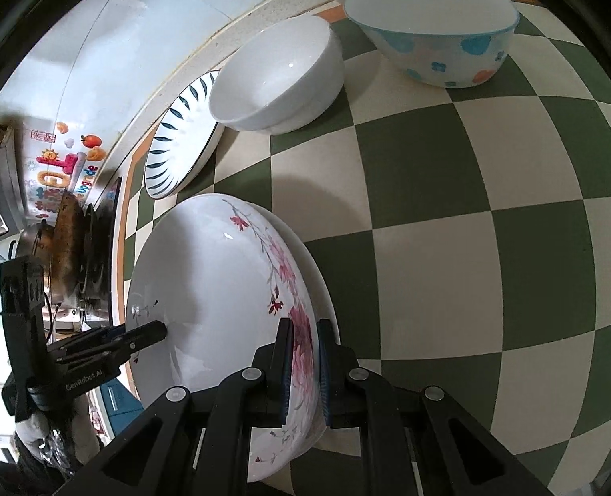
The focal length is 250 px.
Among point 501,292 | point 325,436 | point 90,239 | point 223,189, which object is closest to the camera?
point 501,292

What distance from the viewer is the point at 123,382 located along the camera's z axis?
35.3 cm

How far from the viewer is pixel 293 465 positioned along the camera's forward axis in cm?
14.2

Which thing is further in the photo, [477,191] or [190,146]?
[190,146]

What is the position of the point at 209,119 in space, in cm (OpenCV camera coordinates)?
(-11.6, -15.9, 25.6)

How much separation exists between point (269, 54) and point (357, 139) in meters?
0.119

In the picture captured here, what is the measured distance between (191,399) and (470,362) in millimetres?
133

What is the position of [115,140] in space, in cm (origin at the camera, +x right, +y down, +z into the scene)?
(-44.8, -26.5, 41.7)

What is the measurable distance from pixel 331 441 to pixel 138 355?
0.178 meters

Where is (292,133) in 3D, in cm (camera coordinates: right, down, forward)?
(-1.0, -9.1, 18.2)

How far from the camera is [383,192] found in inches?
5.51

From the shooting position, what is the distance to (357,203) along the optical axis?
148 mm

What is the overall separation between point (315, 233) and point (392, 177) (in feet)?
0.198

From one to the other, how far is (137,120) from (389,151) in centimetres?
49.5

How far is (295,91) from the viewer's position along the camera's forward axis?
121 millimetres

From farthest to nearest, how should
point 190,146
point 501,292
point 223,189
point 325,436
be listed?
point 190,146, point 223,189, point 325,436, point 501,292

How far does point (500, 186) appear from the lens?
4.06 inches

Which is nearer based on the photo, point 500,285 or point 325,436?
point 500,285

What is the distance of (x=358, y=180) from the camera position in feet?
0.490

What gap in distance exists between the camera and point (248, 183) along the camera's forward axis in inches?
7.84

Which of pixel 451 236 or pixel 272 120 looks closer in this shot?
pixel 451 236

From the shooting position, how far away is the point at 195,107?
0.910 ft

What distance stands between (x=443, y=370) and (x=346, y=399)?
0.082 metres
